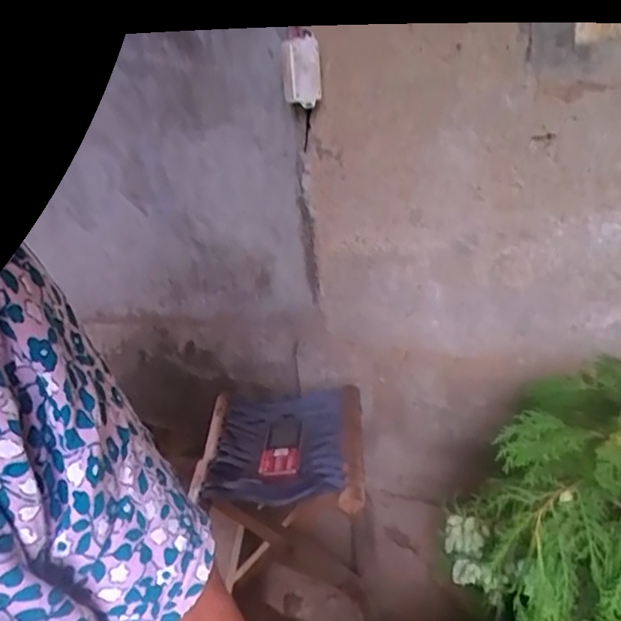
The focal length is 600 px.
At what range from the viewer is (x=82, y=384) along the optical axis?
23.4cm

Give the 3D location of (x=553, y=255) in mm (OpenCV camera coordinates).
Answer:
(375, -85, 926)

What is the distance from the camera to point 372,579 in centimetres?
93.4

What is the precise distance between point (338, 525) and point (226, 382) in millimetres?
381

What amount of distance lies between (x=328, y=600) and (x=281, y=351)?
17.70 inches

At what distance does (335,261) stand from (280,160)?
19.6 cm

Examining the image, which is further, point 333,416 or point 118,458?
point 333,416

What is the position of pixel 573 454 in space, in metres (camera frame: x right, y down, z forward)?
(0.261, 0.143, 0.595)

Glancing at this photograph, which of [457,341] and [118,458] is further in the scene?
[457,341]

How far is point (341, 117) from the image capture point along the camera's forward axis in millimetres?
994

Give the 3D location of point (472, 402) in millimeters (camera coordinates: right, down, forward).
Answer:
(266, 151, 988)

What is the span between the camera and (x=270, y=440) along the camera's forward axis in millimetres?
872

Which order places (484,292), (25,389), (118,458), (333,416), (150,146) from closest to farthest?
(25,389) < (118,458) < (333,416) < (484,292) < (150,146)

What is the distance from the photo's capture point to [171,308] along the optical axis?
1.241 metres

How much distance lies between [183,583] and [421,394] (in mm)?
801

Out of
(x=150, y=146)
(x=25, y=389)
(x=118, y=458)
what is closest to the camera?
(x=25, y=389)

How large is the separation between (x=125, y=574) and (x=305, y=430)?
637mm

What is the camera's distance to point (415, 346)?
104.4 centimetres

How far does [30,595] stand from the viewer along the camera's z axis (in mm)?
206

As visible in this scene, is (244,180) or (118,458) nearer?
(118,458)

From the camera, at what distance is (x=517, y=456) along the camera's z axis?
1.925 feet

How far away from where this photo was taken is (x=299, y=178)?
1019 mm

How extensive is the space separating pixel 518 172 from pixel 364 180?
240 mm
